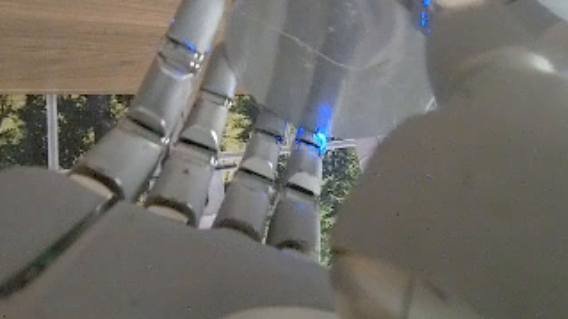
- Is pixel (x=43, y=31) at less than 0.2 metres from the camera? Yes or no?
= no
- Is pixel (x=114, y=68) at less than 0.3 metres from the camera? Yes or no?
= no
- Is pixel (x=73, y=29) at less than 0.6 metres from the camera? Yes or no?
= yes
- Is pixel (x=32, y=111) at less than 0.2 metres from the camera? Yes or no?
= no
